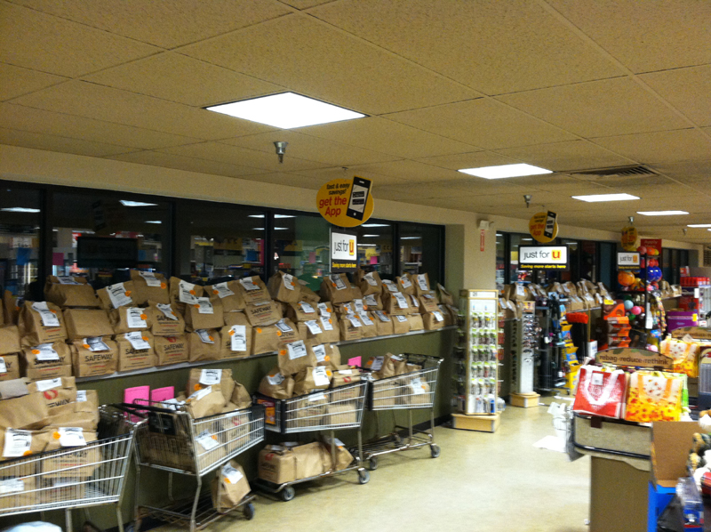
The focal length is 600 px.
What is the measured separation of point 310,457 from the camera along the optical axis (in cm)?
527

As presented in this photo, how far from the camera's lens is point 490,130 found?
3.69 meters

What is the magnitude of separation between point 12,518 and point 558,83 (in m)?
4.04

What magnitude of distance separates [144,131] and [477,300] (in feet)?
16.5

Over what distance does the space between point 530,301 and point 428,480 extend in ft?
15.1

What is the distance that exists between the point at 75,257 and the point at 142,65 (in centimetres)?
268

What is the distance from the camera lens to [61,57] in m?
2.38

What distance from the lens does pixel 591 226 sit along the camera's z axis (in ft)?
40.3

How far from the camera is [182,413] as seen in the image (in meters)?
4.00

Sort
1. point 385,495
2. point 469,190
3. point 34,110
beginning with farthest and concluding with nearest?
point 469,190 > point 385,495 > point 34,110

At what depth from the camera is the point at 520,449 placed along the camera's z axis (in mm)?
6605

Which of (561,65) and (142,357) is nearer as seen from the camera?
(561,65)

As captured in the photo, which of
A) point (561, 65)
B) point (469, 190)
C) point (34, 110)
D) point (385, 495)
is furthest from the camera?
point (469, 190)

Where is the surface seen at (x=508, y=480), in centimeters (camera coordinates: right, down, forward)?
(143, 200, 562)

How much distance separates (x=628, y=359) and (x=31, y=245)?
14.3 feet

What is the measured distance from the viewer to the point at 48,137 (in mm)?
3844

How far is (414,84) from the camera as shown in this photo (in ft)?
8.96

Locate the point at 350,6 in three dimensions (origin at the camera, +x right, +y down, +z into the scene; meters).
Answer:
(-0.02, -0.82, 1.90)

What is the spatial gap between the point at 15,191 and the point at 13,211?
0.47 ft

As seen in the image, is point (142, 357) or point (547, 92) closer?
point (547, 92)

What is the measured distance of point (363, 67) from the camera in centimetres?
250

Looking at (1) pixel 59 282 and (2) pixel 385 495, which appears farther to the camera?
(2) pixel 385 495

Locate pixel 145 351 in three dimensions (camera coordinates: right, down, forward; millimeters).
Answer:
(-1564, 638, 4492)
